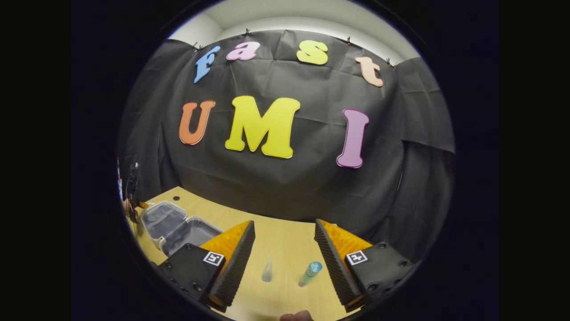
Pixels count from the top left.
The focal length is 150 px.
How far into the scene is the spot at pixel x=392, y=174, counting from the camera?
Close to 26.8 in.
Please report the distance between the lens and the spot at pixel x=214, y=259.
I'd say 2.7 in.
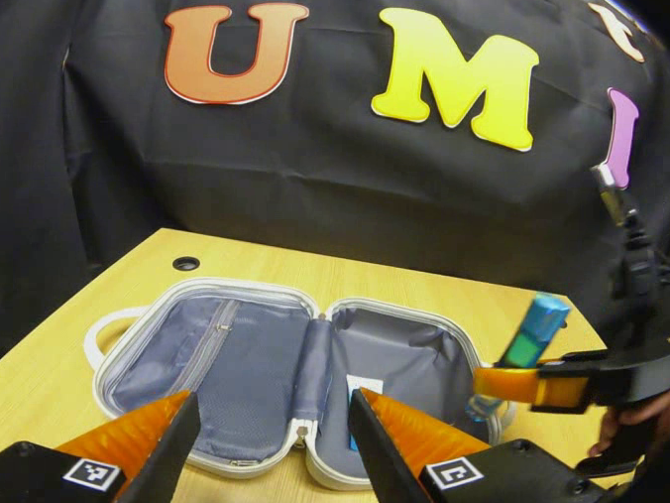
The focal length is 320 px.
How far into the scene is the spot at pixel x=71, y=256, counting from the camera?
Close to 22.6 in.
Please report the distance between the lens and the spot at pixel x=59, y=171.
I'd say 19.3 in.
